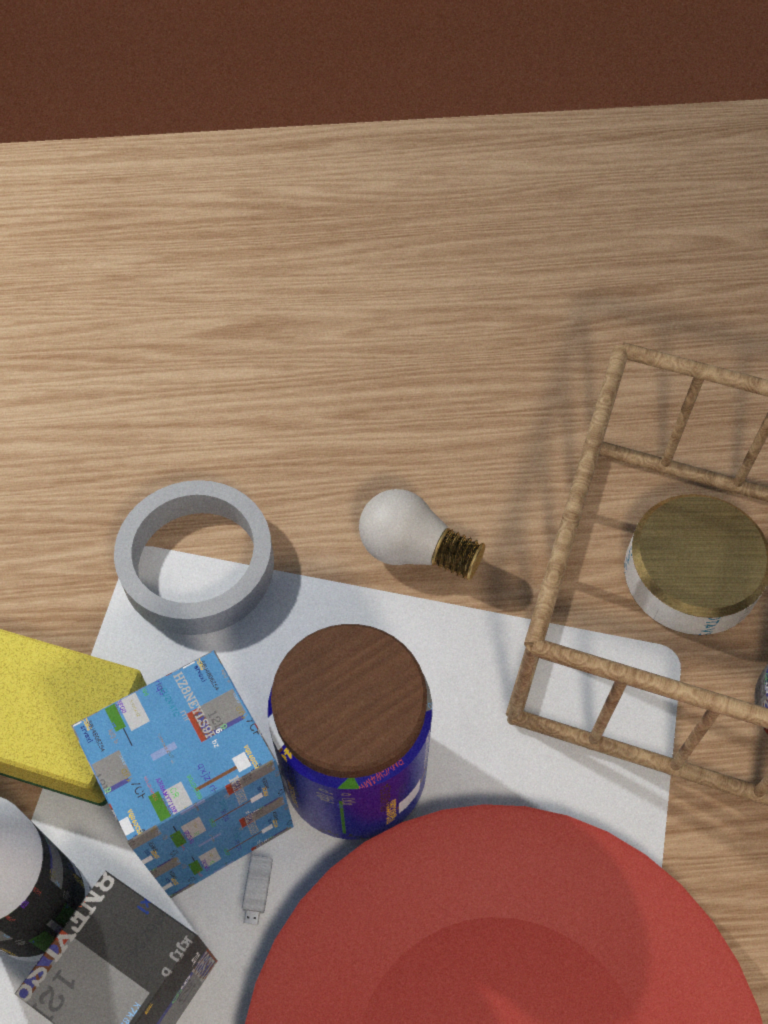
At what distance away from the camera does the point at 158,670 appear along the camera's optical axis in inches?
28.17

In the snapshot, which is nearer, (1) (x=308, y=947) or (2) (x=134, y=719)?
(2) (x=134, y=719)

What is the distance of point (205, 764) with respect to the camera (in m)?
0.56

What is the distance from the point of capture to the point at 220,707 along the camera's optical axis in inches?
22.50

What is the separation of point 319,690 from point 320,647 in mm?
23

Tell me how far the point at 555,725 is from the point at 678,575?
0.12 m

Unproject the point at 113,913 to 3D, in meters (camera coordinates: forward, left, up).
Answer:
(0.569, 0.131, -0.194)

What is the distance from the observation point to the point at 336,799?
0.59 metres

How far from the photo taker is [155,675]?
71.4 cm

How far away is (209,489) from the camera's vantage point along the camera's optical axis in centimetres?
75.1

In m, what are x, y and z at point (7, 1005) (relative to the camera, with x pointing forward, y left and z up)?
(0.622, 0.200, -0.262)

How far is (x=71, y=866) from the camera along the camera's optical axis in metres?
0.62

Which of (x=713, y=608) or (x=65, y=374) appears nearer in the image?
(x=713, y=608)

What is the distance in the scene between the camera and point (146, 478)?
0.78 meters

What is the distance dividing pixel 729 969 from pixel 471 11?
79.02 inches

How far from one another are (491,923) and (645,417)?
35.5 centimetres
